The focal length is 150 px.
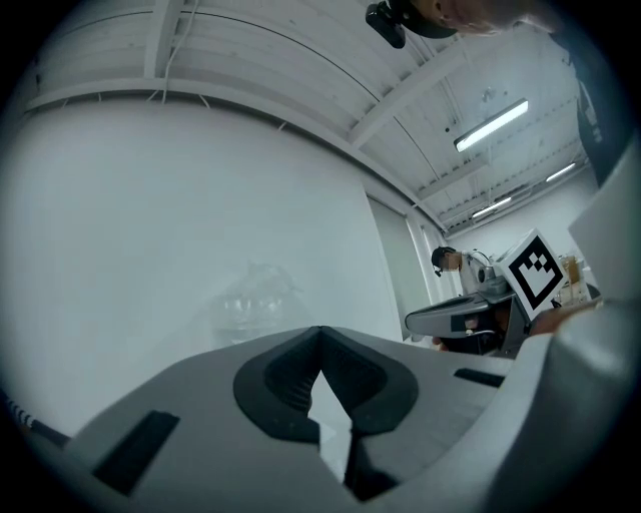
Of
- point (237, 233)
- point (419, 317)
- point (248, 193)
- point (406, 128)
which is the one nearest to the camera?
point (419, 317)

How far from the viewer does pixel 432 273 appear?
7.223 feet

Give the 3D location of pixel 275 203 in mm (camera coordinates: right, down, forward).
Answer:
(-243, -288, 806)

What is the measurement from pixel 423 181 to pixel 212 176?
2966mm

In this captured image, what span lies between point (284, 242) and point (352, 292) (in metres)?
0.498

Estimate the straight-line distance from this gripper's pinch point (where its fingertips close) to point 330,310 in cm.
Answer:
70.1

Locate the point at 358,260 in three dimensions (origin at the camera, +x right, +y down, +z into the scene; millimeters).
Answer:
(272, 33, 1045)

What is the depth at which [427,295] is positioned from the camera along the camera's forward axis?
204.8cm

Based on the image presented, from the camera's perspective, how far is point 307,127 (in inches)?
44.89

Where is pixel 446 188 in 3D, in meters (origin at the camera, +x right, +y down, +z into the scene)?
(2.217, -1.165, 2.071)

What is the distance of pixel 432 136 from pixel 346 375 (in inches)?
98.54

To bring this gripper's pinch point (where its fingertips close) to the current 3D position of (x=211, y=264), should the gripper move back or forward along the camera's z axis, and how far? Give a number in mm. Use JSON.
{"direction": "forward", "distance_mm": 419}

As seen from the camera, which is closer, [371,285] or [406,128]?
[371,285]

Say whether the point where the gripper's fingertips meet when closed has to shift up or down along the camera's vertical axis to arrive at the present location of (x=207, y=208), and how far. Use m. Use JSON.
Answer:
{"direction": "up", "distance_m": 0.264}

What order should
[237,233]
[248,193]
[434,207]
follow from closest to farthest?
[237,233]
[248,193]
[434,207]

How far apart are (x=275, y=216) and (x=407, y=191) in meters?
2.319

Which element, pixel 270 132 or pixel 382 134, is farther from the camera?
pixel 382 134

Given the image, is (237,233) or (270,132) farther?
(270,132)

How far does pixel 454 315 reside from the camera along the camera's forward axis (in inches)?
4.93

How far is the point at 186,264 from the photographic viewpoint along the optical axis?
47.2 cm

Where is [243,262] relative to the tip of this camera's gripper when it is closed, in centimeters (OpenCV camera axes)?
(-33.0, -2.5, 49.8)

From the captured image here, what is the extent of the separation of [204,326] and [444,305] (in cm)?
67.5

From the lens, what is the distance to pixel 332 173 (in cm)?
128.4

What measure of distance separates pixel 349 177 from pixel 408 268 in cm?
139.0

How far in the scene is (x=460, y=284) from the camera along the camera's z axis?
10.055 ft

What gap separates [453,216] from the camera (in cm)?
312.5

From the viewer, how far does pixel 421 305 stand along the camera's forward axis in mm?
1776
